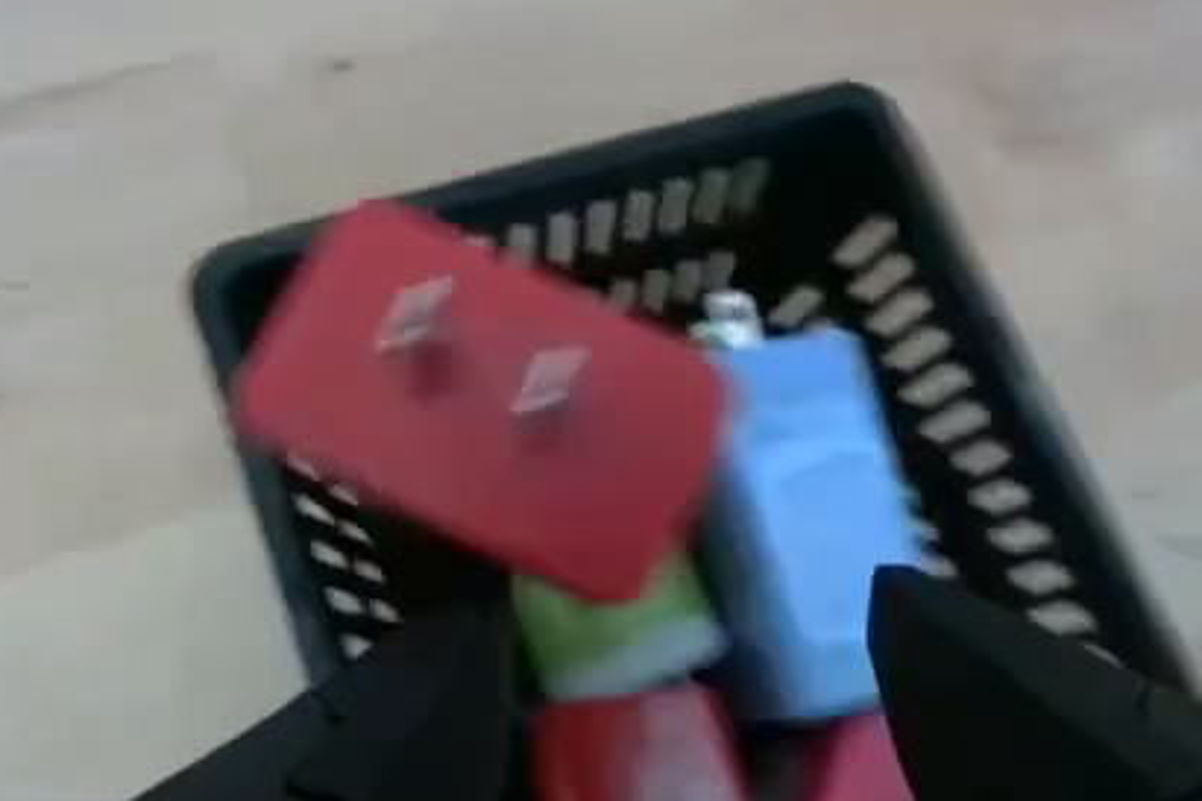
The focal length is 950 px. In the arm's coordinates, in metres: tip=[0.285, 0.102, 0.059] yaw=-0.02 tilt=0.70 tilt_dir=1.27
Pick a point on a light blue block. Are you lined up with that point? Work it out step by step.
Light blue block: pixel (813, 556)
Spot straight below the gripper: (616, 632)
Offset right in the picture ≈ 0.027 m
Offset up in the picture ≈ 0.010 m
Picture right, in the arm's axes = (cos(yaw), sin(yaw)) = (cos(-0.02), sin(-0.02)) = (1.000, -0.020)
Picture up, in the arm's axes = (-sin(yaw), cos(yaw)) = (0.020, 1.000)
Move = offset right · picture right + offset up · picture up = 0.027 · (1.000, -0.020) + 0.010 · (0.020, 1.000) = (0.027, 0.009) m
Target = tip + move = (0.285, 0.102) + (0.027, 0.009) = (0.312, 0.111) m
Length of the move = √(0.027² + 0.009²) = 0.028 m
Lined up (within 0.02 m)? 0.028 ≥ 0.02, so no
